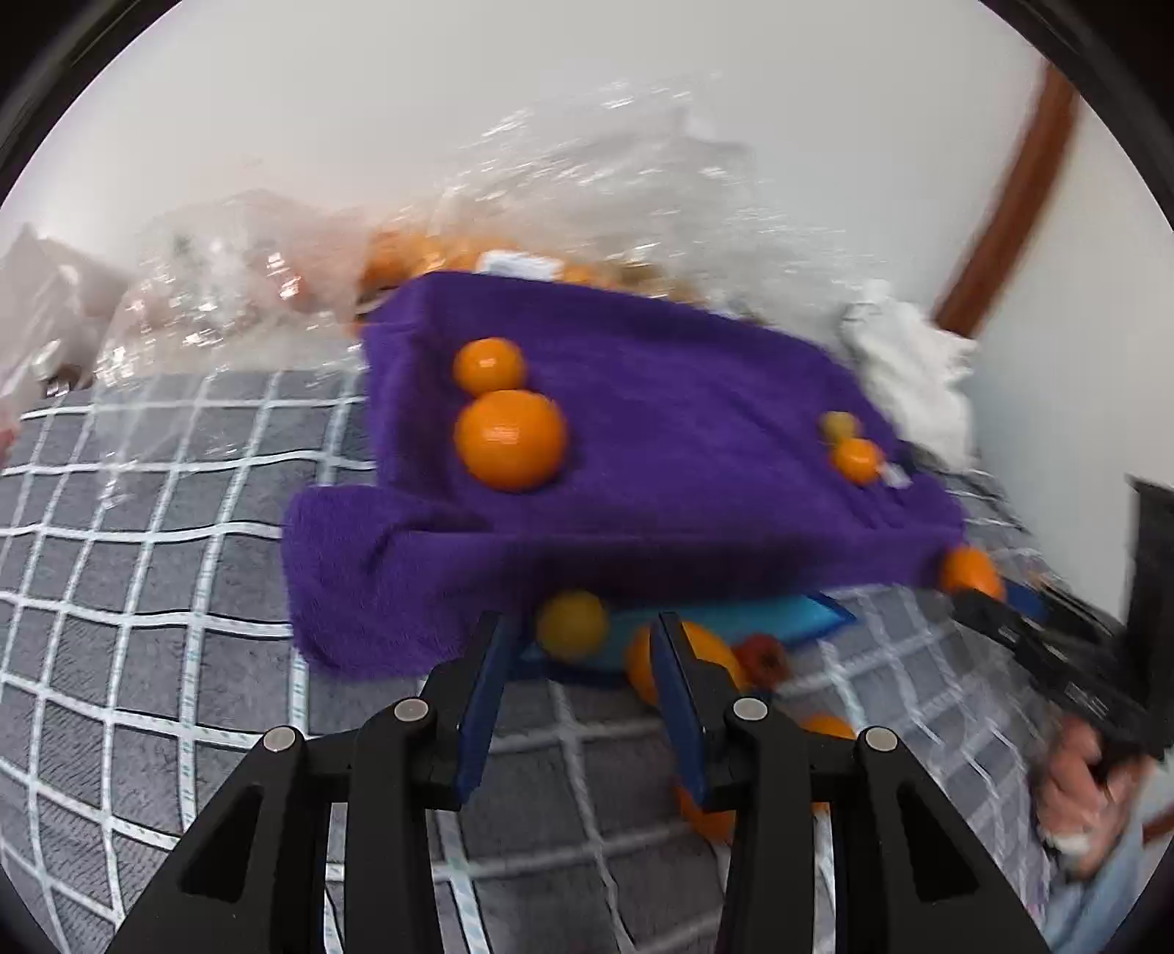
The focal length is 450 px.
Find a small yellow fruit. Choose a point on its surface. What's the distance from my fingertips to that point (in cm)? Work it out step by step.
Where the fingertips would meet: pixel (580, 627), depth: about 13.1 cm
Small yellow fruit: pixel (573, 624), depth: about 13.7 cm
Ahead = object depth - fingertip depth = 13.7 - 13.1 = 0.6 cm
Right of the fingertips: about -0.2 cm
Down from the fingertips: about 0.1 cm
Total distance = sqrt(ahead^2 + right^2 + down^2) = sqrt(0.6^2 + (-0.2)^2 + 0.1^2) = 0.6 cm
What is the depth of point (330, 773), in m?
0.06
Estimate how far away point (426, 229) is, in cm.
28.3
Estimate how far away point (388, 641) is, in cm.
12.2
